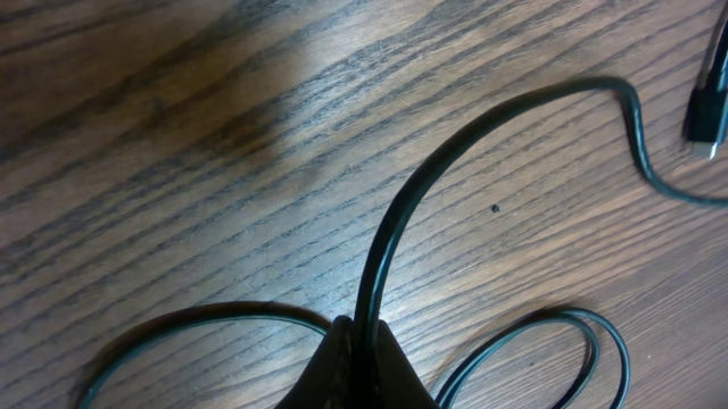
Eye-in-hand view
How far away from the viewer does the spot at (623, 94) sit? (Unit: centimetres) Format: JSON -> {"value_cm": 14.1}
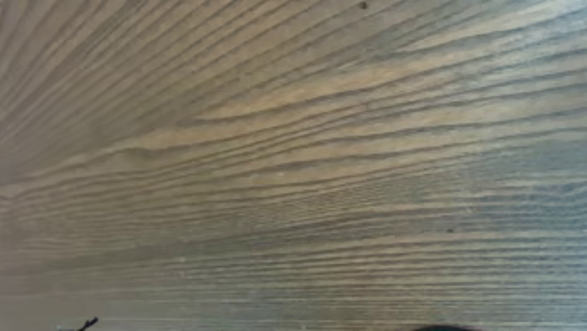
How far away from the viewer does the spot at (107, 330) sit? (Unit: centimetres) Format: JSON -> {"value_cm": 47.4}
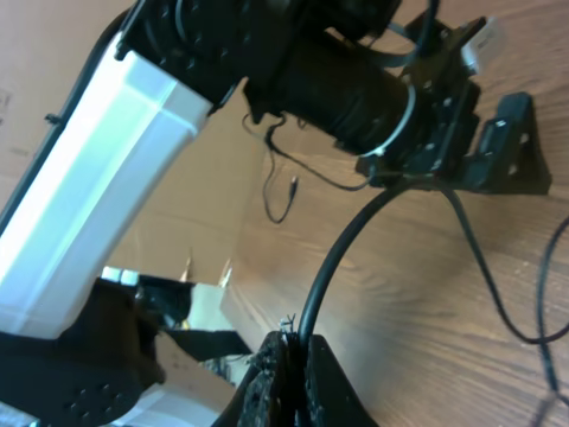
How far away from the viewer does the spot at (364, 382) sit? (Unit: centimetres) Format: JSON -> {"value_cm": 52.8}
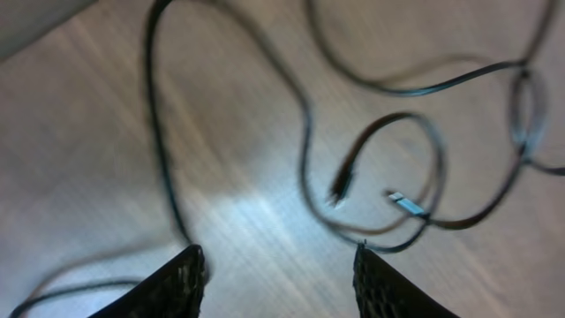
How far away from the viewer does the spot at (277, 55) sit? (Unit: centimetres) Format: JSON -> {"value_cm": 20.0}
